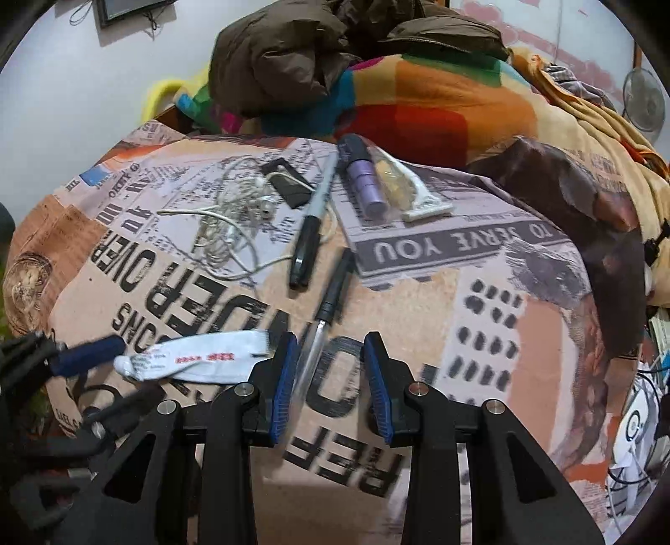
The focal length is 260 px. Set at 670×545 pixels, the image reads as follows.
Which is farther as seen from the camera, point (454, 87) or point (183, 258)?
point (454, 87)

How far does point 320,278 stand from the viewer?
0.150 m

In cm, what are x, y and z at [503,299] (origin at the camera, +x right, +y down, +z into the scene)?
(10.9, 1.4, 13.2)

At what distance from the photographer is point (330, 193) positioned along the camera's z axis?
191 millimetres

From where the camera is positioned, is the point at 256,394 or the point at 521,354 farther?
the point at 521,354

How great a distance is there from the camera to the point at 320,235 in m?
0.162

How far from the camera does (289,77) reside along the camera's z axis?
211 mm

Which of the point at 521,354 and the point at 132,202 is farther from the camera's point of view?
the point at 132,202

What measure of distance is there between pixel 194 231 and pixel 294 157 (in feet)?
0.380

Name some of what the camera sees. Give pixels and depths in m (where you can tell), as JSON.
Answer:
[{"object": "clear wrapper", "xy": [395, 184]}, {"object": "small black card", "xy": [289, 185], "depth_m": 0.199}, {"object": "black cap", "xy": [324, 319], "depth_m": 0.133}]

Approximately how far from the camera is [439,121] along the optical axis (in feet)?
0.787

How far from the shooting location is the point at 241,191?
0.205 meters

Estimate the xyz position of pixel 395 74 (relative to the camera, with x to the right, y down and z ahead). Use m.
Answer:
(0.085, -0.250, 0.238)

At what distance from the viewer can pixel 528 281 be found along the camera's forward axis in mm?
136

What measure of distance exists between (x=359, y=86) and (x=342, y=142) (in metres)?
0.147

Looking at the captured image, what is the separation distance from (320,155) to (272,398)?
0.217m

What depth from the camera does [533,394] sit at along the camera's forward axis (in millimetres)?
97

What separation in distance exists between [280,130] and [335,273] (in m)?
0.308
